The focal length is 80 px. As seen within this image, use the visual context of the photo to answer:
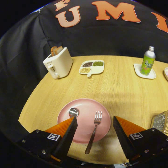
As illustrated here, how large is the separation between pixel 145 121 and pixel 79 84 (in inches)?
15.30

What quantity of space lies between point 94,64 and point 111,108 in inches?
14.28

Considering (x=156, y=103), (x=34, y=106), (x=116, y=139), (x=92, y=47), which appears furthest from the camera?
(x=92, y=47)

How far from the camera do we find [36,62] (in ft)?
2.450

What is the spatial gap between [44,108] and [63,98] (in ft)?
0.433

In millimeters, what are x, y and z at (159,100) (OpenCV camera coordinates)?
(343, 85, 216)

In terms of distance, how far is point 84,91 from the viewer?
38.4 centimetres

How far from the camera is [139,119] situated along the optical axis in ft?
0.681

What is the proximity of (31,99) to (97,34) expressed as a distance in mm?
779

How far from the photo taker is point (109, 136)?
205 millimetres

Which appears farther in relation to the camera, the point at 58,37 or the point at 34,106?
the point at 58,37

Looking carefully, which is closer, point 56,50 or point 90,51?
point 56,50

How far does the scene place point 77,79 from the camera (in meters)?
0.463

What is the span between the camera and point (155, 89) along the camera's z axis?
259mm

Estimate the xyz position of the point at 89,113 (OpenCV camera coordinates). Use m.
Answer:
(0.019, 0.134, 0.283)

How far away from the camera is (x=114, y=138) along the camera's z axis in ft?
0.631

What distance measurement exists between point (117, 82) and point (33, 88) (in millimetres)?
928

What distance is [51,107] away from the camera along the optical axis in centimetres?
35.4

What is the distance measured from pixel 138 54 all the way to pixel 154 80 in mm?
346

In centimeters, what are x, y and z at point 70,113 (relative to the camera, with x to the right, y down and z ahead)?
(-5.9, 13.8, 29.2)

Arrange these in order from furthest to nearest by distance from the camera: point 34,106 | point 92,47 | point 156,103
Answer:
point 92,47, point 34,106, point 156,103

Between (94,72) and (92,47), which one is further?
(92,47)

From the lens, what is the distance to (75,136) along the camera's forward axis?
0.721 ft
